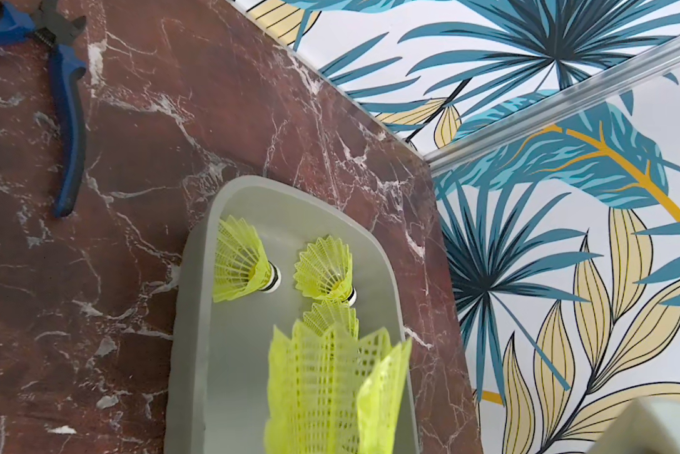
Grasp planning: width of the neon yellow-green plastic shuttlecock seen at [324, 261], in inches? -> 2.4 inches
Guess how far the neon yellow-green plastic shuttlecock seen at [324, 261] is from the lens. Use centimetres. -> 43.6 centimetres
